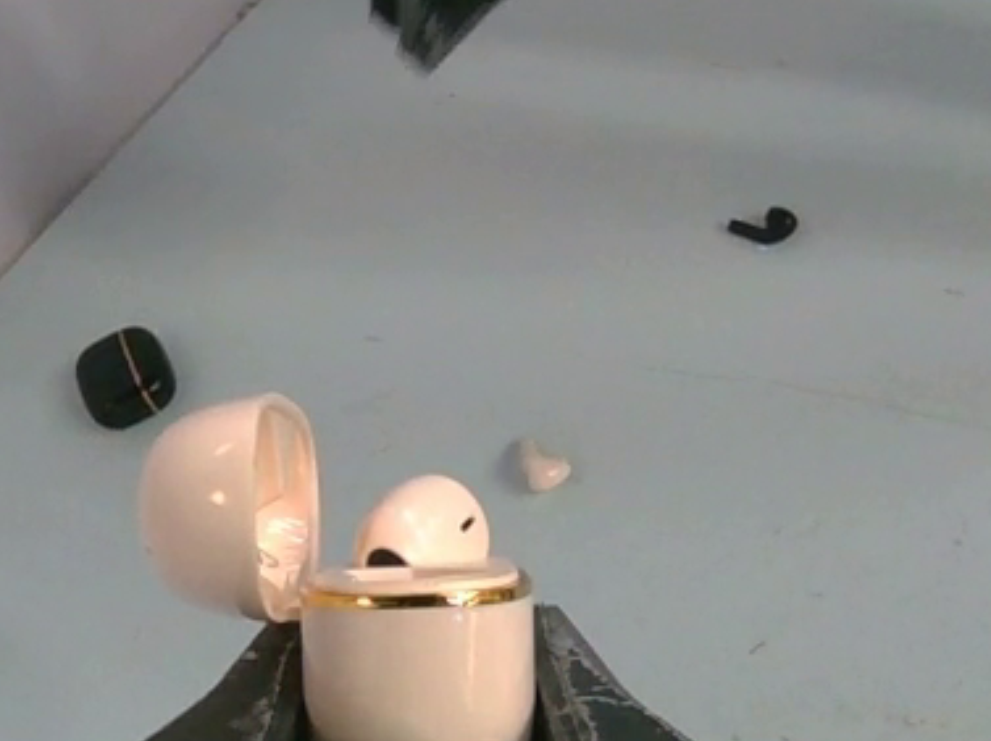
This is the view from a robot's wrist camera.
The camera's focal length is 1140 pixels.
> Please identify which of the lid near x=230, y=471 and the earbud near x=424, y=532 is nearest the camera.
the lid
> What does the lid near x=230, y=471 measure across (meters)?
0.018 m
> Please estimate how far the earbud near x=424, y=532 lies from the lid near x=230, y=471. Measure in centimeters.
3.0 cm
